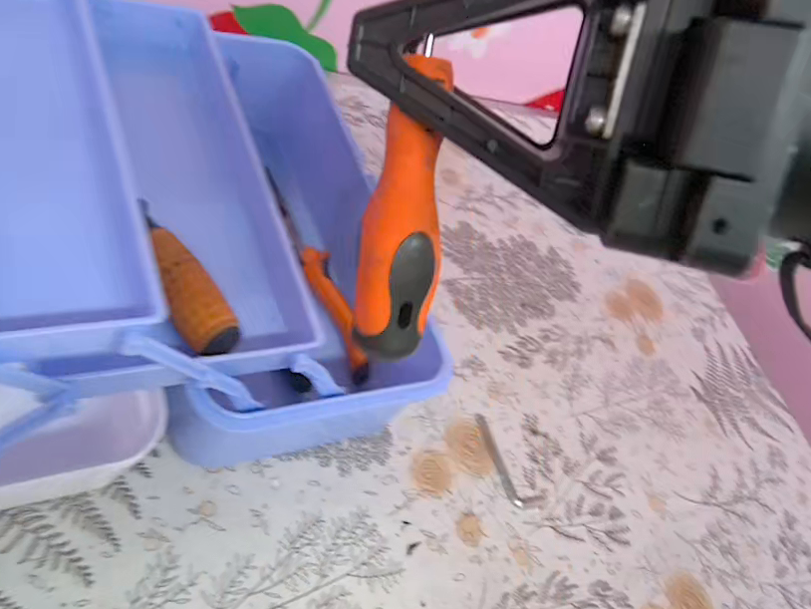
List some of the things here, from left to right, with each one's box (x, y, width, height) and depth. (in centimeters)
brown handled tool: [144, 205, 96, 151]; 29.9 cm
blue plastic toolbox: [168, 35, 284, 433]; 51.0 cm

